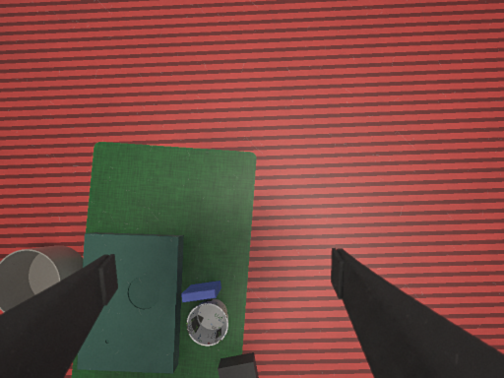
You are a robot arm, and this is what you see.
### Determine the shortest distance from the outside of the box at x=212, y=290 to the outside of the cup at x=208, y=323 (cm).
0.7 centimetres.

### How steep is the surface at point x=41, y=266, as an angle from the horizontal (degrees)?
0°.

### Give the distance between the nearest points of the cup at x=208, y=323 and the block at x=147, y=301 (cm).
1.9 centimetres.

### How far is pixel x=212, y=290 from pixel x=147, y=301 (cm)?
9.4 centimetres.

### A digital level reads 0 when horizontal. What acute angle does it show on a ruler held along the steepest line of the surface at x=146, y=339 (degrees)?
0°.

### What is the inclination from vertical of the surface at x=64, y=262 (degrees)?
1°.

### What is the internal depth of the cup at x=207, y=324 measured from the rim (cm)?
4.6 centimetres.

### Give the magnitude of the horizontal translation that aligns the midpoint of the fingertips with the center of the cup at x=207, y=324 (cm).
12.1 centimetres.

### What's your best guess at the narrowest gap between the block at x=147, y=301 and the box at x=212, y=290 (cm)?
1.2 centimetres.

